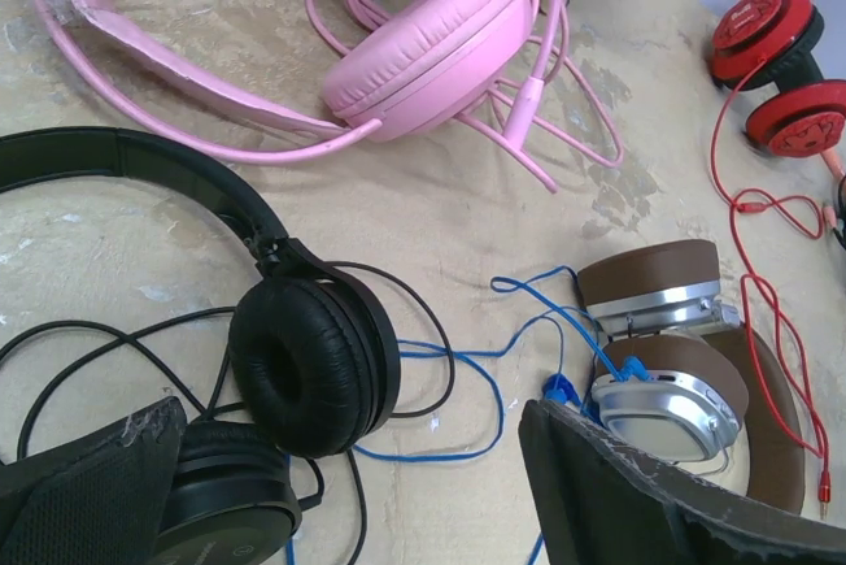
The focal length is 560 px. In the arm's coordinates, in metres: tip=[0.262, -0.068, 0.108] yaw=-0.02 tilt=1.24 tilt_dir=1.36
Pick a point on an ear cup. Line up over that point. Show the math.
Ear cup: pixel (302, 363)
Where the gripper would land: (282, 441)
Offset right in the picture: about -0.004 m
Offset up in the picture: about 0.023 m
Picture right, in the arm's axes = (cos(yaw), sin(yaw)) = (cos(-0.02), sin(-0.02)) = (1.000, -0.020)
Picture up, in the arm's axes = (-sin(yaw), cos(yaw)) = (0.020, 1.000)
Move = offset right * picture right + offset up * picture up = -0.004 * (1.000, -0.020) + 0.023 * (0.020, 1.000) = (-0.004, 0.023) m
Target = tip + move = (0.262, -0.068) + (-0.004, 0.023) = (0.258, -0.045) m
Length of the move = sqrt((-0.004)^2 + 0.023^2) = 0.023 m
Already lined up (within 0.02 m)? 0.023 >= 0.02, so no
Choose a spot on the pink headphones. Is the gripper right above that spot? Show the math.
Pink headphones: pixel (418, 74)
Where the gripper would land: (282, 441)
Offset right in the picture: about 0.030 m
Offset up in the picture: about 0.144 m
Picture right, in the arm's axes = (cos(yaw), sin(yaw)) = (cos(-0.02), sin(-0.02)) = (1.000, -0.020)
Picture up, in the arm's axes = (-sin(yaw), cos(yaw)) = (0.020, 1.000)
Move = offset right * picture right + offset up * picture up = 0.030 * (1.000, -0.020) + 0.144 * (0.020, 1.000) = (0.033, 0.143) m
Target = tip + move = (0.262, -0.068) + (0.033, 0.143) = (0.295, 0.075) m
Length of the move = sqrt(0.033^2 + 0.143^2) = 0.147 m
Lined up (within 0.02 m)? 0.147 >= 0.02, so no
